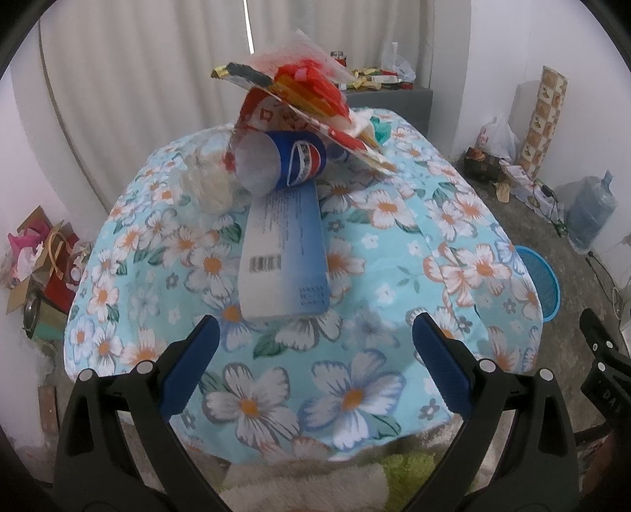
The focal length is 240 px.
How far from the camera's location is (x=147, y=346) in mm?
187

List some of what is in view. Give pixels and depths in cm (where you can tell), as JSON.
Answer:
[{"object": "crumpled clear plastic bag", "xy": [209, 181]}, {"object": "long white-and-blue box", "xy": [284, 256], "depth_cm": 20.8}, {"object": "blue Pepsi cup", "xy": [280, 163], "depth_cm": 22.7}, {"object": "floral bedspread", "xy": [394, 244], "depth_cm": 24.7}]

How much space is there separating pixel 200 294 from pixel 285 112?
0.678 feet

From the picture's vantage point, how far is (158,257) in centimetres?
26.0

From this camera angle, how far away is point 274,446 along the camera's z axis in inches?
5.28

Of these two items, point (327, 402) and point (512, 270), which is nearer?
point (327, 402)

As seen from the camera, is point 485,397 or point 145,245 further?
point 145,245

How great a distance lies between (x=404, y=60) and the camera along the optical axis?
3.334ft

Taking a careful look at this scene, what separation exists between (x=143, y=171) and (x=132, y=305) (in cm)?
38.3

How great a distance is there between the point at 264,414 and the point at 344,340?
90mm

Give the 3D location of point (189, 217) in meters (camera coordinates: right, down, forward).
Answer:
(-0.179, -0.047, 0.304)

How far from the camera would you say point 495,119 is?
40.43 inches

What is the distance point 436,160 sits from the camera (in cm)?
36.1

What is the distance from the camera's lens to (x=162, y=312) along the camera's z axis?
21.3 centimetres

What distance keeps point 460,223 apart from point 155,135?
4.423ft

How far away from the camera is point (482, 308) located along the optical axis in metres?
0.181

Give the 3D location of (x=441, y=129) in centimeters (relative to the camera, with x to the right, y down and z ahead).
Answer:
(74.2, -72.5, 117.5)

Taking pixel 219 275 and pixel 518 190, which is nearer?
pixel 219 275
